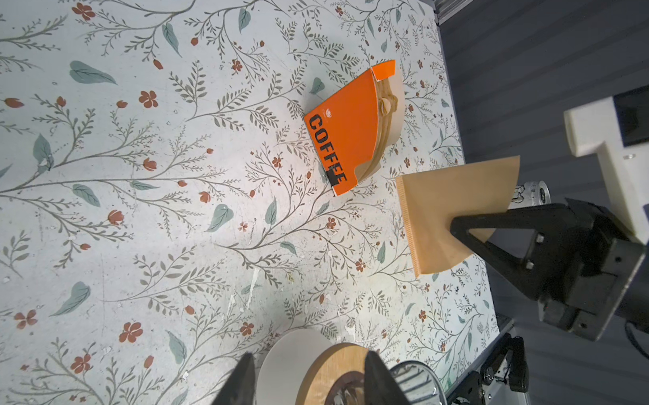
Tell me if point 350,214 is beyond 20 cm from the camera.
Yep
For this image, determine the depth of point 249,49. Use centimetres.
33.0 cm
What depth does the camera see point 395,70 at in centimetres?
31.7 cm
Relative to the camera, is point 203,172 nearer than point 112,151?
Nope
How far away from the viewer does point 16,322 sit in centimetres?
17.6 cm
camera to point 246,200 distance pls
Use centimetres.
29.8 cm
